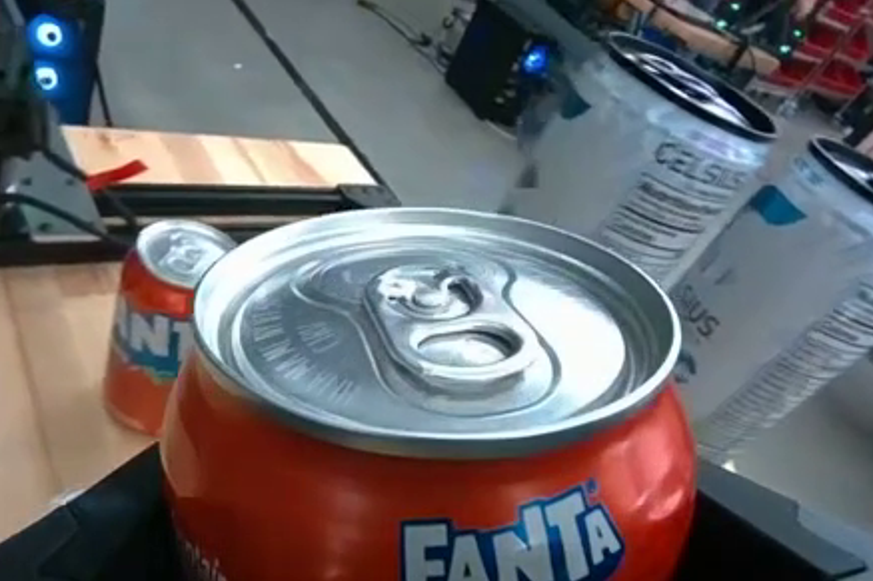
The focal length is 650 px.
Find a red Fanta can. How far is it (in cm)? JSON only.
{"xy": [418, 464], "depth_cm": 6.3}
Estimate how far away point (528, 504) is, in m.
0.064
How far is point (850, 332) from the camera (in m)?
0.187
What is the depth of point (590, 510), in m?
0.066
